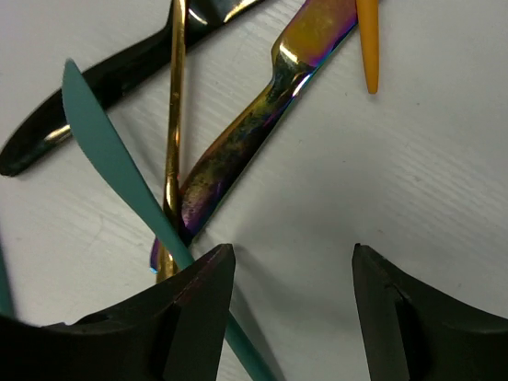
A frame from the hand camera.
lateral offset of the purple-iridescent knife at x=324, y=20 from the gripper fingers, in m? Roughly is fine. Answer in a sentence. The arm's lateral step to align the jaws with the purple-iridescent knife at x=324, y=20 is 0.01 metres to the right.
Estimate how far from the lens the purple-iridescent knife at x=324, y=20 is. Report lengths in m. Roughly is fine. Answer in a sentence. In camera coordinates, the purple-iridescent knife at x=324, y=20 has a depth of 0.13 metres.
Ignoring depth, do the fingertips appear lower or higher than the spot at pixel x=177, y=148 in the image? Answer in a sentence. The fingertips are lower in the image.
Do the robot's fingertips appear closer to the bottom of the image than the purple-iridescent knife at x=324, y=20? Yes.
